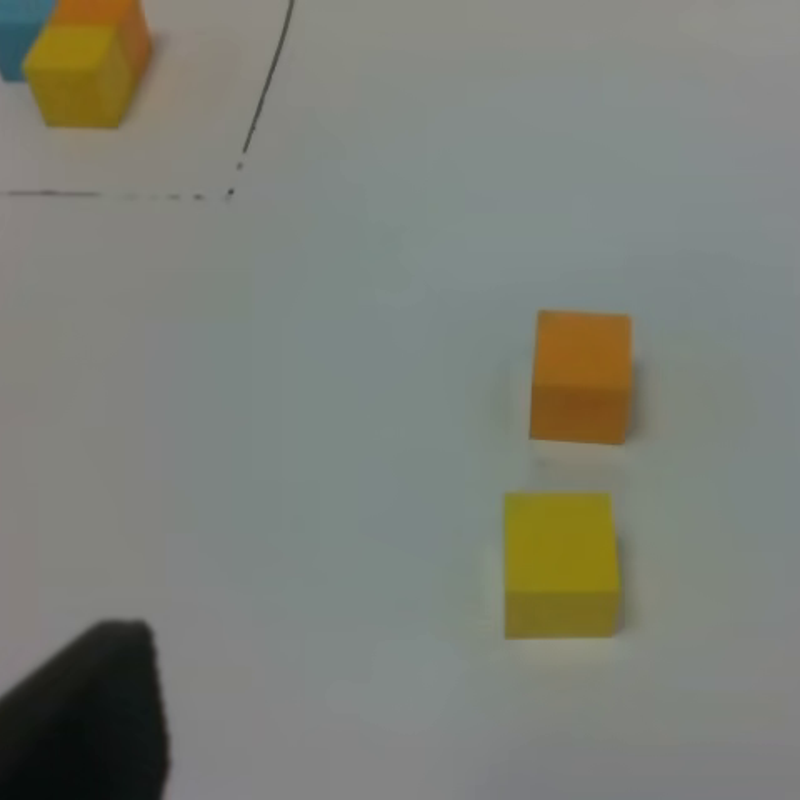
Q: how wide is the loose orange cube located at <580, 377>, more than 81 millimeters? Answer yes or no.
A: No
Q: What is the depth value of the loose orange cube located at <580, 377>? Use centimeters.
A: 40.2
